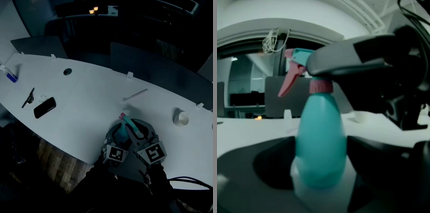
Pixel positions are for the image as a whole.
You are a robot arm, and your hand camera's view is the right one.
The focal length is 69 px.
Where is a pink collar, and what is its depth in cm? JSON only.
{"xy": [321, 86], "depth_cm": 7.9}
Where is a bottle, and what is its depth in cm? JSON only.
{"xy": [320, 141], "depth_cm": 4.9}
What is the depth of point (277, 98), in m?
0.35
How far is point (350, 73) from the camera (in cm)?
6.6
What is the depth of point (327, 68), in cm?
6.1
